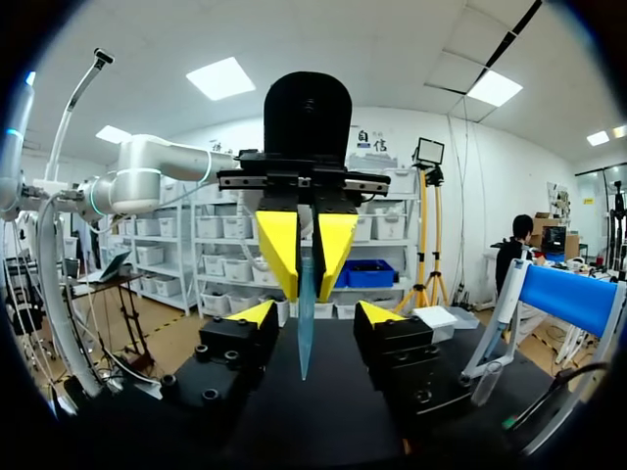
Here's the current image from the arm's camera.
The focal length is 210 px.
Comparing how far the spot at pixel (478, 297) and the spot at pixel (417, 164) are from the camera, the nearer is the spot at pixel (417, 164).
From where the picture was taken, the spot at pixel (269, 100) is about 0.13 meters away.
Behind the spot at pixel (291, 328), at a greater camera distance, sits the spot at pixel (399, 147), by 1.64 meters.
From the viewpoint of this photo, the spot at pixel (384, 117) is 2.29 meters away.
